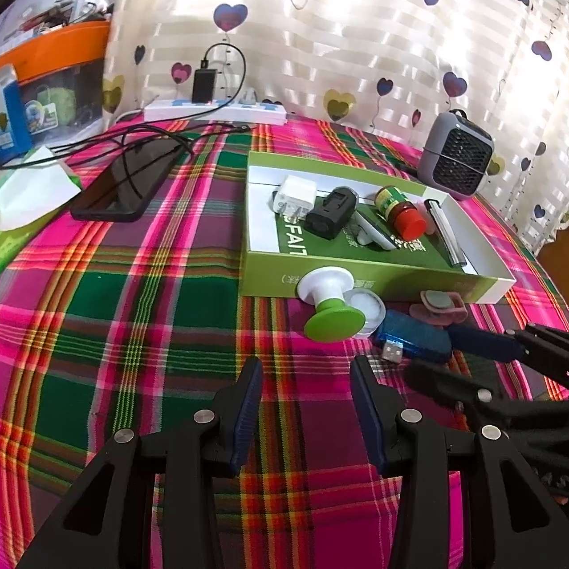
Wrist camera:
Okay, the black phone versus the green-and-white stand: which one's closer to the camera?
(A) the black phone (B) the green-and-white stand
B

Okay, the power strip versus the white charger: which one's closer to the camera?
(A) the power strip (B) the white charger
B

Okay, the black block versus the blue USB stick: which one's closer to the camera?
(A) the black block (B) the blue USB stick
B

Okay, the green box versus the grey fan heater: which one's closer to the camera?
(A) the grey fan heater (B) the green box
B

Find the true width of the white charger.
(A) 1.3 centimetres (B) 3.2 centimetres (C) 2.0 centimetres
B

